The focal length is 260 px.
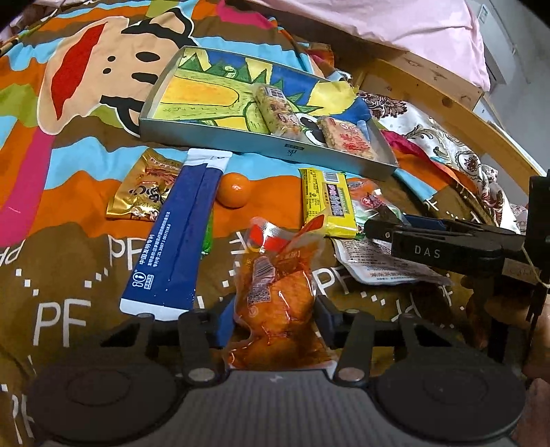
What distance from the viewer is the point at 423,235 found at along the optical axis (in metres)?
0.165

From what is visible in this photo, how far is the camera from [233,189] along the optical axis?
0.726 ft

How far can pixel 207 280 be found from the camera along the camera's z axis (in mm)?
158

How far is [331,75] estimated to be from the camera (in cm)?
50.3

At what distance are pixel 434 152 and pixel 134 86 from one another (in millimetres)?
501

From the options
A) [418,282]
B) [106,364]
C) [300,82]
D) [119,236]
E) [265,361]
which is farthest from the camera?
[300,82]

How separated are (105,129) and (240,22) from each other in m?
0.400

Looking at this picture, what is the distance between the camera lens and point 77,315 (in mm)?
89

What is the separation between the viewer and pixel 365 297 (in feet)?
0.593

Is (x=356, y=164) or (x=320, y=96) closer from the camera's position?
(x=356, y=164)

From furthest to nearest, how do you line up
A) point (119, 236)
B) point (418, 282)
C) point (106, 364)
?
point (418, 282) > point (119, 236) > point (106, 364)

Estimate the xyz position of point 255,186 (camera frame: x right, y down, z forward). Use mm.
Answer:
(-21, -52, 249)

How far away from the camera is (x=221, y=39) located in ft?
1.232

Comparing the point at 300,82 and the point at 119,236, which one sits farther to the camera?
the point at 300,82

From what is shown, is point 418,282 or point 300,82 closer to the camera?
point 418,282

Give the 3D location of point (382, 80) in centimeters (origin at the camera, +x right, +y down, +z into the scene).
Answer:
(30.2, -45.4, 58.0)

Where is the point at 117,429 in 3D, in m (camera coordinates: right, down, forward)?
(-0.034, 0.040, 0.034)

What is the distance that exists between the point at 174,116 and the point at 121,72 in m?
0.139

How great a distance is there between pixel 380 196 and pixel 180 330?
276 millimetres

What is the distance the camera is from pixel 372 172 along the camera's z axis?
334mm

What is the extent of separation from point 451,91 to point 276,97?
45.6cm

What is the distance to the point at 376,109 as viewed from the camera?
478 millimetres

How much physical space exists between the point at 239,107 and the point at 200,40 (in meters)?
0.206
